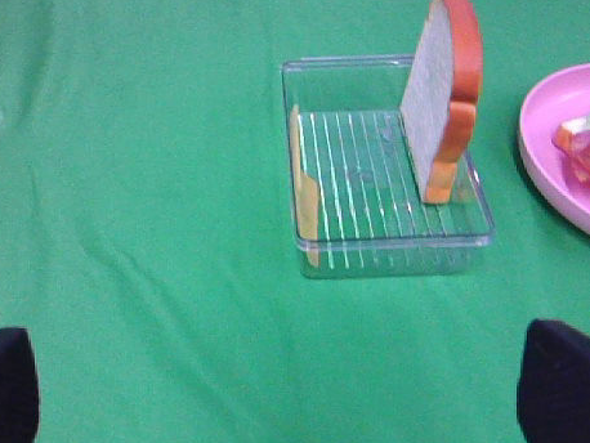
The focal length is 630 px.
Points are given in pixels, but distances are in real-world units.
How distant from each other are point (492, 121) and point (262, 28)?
9.48 inches

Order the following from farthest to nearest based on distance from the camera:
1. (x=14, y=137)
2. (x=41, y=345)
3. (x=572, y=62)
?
1. (x=572, y=62)
2. (x=14, y=137)
3. (x=41, y=345)

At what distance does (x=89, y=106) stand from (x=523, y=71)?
1.314ft

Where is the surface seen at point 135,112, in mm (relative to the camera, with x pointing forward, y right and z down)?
(550, -139, -95)

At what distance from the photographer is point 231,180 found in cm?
50.6

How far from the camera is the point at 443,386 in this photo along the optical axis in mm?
410

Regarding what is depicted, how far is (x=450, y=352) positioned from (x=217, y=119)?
0.274 metres

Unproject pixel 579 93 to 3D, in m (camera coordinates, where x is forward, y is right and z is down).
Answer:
(0.566, 0.249, -0.113)

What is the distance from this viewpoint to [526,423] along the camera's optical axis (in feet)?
0.400

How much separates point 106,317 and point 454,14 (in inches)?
12.07

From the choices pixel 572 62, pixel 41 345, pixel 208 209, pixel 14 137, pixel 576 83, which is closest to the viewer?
pixel 41 345

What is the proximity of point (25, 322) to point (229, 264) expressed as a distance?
14.2cm

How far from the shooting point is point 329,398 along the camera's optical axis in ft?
1.317

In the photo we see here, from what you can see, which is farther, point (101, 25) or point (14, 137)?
point (101, 25)

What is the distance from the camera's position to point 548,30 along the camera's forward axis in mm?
643

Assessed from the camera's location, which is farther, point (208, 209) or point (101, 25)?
point (101, 25)

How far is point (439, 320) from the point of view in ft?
1.438

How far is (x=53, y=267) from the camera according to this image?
451mm

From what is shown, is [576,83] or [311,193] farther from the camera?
[576,83]

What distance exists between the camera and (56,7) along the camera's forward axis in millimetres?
638

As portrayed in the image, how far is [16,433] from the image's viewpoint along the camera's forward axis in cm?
11.1

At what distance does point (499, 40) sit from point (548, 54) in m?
0.048

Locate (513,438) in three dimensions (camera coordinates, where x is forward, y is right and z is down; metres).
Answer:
(0.392, 0.130, 0.130)
